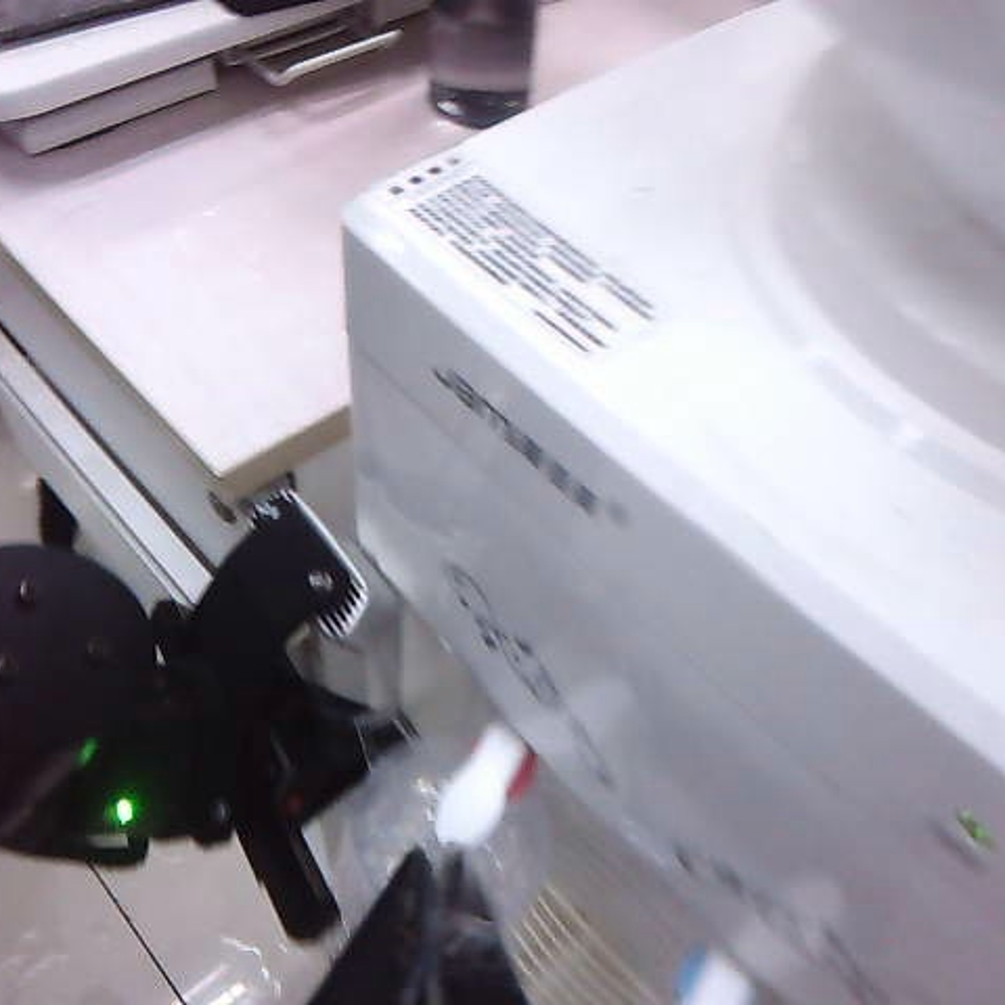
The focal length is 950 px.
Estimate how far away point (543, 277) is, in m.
0.229
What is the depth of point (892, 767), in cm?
18.9
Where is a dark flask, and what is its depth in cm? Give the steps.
Location: (480, 51)
Endpoints: (428, 64), (532, 64)
Span in pixels = 532 - 428 = 104 px
Physical span ≈ 6.8 cm
Distance = focal length × physical span / span in pixels = 950 × 6.8 / 104 = 62.1 cm
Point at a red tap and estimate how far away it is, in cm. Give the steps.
Location: (495, 777)
Endpoints: (455, 771), (508, 810)
Span in pixels = √((508 - 455)² + (810 - 771)²) = 66 px
Physical span ≈ 2.2 cm
Distance = focal length × physical span / span in pixels = 950 × 2.2 / 66 = 31.7 cm
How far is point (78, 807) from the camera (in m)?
0.304
